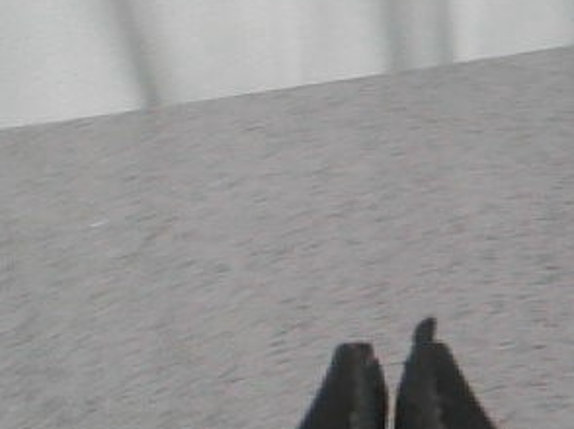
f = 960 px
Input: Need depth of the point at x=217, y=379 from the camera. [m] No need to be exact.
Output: 0.43 meters
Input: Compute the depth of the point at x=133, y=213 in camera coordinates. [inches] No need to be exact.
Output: 21 inches
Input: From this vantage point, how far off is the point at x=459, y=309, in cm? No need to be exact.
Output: 45 centimeters
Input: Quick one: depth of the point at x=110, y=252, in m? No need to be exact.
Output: 0.50 meters
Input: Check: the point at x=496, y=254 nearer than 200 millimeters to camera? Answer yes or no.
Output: No
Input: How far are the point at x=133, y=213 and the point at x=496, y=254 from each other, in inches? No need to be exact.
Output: 8 inches
